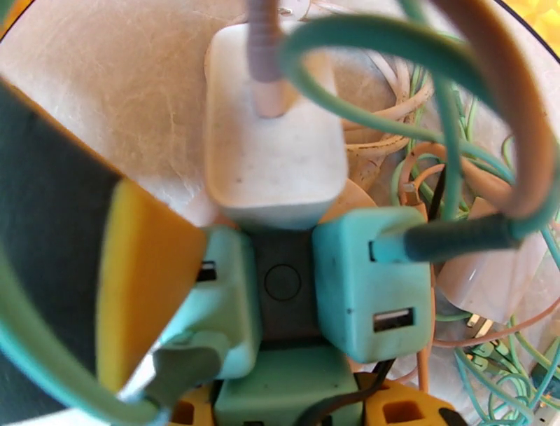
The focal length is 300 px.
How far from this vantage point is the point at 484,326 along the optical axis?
13.3 centimetres

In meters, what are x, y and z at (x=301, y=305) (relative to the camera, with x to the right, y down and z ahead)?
(0.004, 0.028, 0.108)

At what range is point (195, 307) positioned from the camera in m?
0.067

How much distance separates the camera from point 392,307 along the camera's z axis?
69 mm

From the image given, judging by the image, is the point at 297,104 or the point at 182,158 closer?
the point at 297,104

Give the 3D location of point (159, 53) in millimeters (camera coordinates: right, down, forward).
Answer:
(-87, -117, 154)

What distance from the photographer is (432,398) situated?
0.065 m

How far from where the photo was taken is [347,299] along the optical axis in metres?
0.070

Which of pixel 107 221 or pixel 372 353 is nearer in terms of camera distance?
pixel 107 221

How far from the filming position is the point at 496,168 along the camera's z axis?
15.2 centimetres

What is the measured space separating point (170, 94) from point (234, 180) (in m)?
0.128

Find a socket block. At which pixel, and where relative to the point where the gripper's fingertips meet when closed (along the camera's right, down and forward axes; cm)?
[280,281], offset (-0.6, -3.0, 1.8)

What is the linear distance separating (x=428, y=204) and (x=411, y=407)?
0.110 metres

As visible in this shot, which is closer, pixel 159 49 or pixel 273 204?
pixel 273 204

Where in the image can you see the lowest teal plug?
(280, 389)

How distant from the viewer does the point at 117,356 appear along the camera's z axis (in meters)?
0.035

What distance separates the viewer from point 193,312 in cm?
6.7

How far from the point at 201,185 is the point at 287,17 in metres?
0.128

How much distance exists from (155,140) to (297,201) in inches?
4.89
